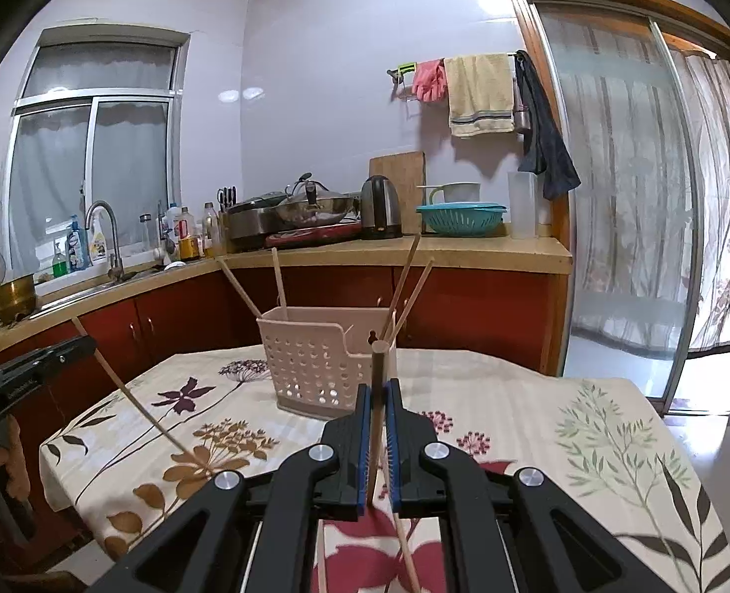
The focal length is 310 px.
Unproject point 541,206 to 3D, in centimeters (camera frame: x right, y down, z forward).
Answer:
(62.8, -33.7, 93.0)

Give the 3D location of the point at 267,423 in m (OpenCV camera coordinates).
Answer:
(-0.143, 0.181, 0.397)

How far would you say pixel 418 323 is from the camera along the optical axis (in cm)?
71.9

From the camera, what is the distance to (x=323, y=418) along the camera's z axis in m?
0.40

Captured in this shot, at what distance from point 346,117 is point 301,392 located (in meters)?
1.32

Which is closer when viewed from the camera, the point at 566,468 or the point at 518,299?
the point at 566,468

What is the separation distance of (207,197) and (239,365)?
137.6 cm

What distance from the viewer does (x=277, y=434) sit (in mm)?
372

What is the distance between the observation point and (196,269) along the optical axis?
38.79 inches

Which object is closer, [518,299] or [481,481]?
[481,481]

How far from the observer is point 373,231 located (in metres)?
1.04

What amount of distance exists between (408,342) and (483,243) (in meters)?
0.32

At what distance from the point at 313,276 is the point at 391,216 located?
1.186 ft

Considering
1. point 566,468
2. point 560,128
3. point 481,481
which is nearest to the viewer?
point 481,481

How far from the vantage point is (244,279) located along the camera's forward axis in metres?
1.03

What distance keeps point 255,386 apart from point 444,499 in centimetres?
50.6

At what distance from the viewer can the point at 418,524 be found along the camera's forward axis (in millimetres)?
219

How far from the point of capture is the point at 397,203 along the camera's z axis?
1040 millimetres

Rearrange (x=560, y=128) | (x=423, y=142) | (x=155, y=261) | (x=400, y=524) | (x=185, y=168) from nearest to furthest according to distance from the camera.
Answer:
1. (x=400, y=524)
2. (x=560, y=128)
3. (x=423, y=142)
4. (x=155, y=261)
5. (x=185, y=168)

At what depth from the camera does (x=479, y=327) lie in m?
0.64

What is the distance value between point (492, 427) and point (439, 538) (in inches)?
7.01

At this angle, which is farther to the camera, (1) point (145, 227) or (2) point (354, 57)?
(1) point (145, 227)

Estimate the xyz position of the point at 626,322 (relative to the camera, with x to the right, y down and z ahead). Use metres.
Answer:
(1.207, 0.094, 1.020)
